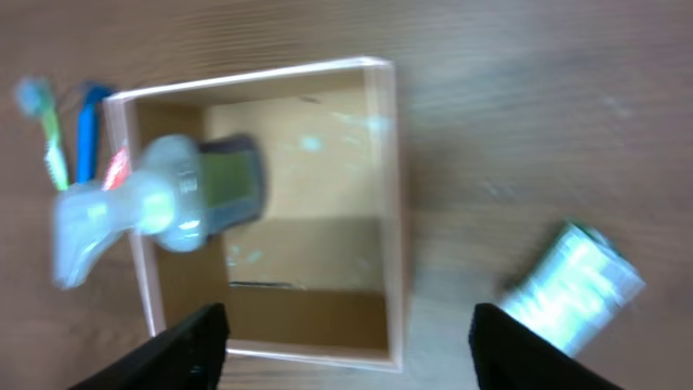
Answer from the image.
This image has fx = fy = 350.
> Along the approach axis, how far is the packet at <572, 287> ahead of the jaws? Give it in cm.
13.5 cm
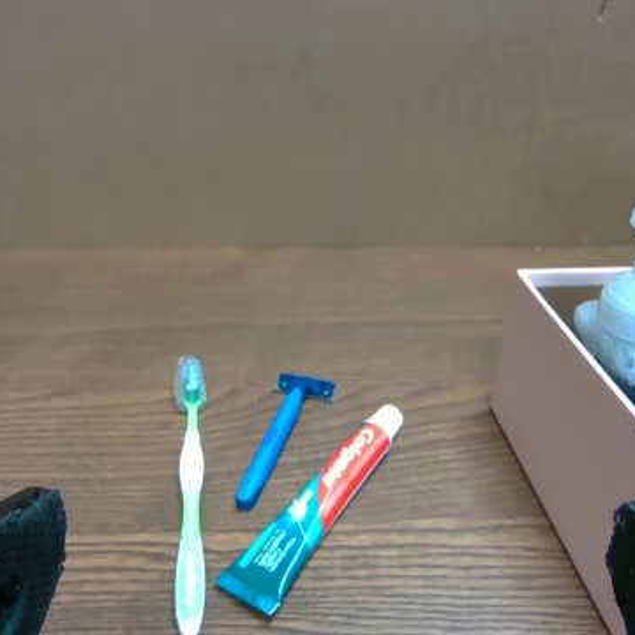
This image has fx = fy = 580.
> Along the approach axis, how far is the toothbrush at <189, 500> ahead of the jaws? Give it in cm.
16.0 cm
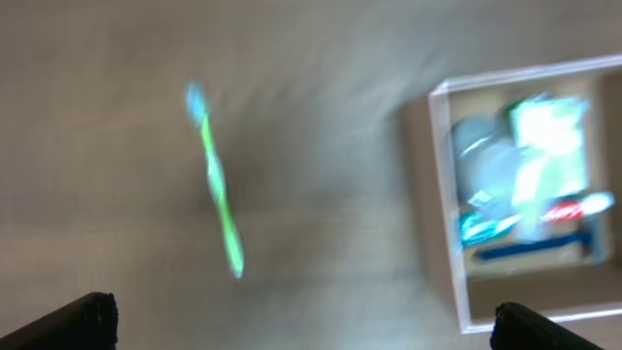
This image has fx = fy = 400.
> Along the approach axis, how far is the toothbrush at <216, 193> ahead of the jaws? Give it in cm.
28.0 cm
